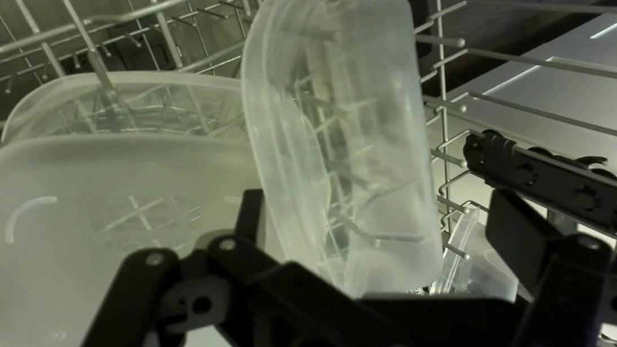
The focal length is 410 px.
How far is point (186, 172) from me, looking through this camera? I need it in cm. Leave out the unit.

15.7

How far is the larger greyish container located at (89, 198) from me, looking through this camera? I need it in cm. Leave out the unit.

15.6

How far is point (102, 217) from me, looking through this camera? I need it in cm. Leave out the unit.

16.0

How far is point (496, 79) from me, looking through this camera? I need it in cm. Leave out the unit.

102.9

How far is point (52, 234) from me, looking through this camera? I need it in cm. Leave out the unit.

15.9

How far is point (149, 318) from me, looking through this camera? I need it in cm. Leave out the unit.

8.8

